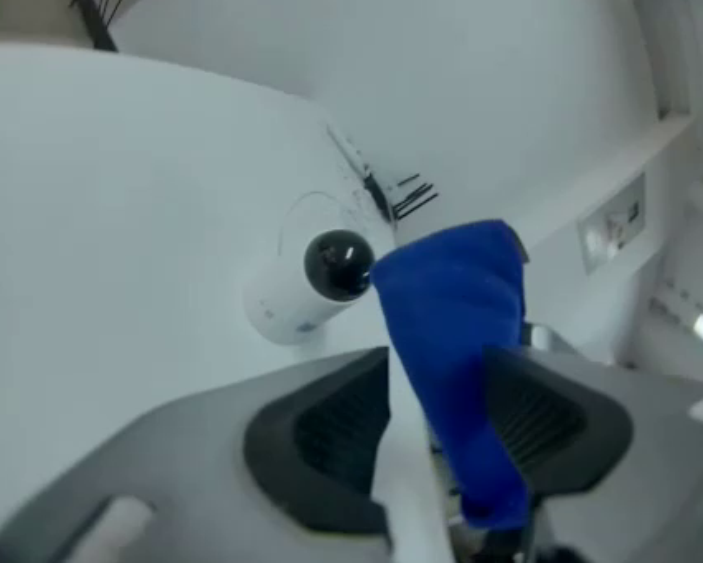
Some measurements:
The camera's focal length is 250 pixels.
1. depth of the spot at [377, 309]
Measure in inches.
17.5 in
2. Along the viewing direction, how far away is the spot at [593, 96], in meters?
0.641 m
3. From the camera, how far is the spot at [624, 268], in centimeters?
106.2 cm
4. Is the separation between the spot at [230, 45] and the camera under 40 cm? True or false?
False
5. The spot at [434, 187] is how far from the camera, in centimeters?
105.7 cm
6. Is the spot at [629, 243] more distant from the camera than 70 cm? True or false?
True
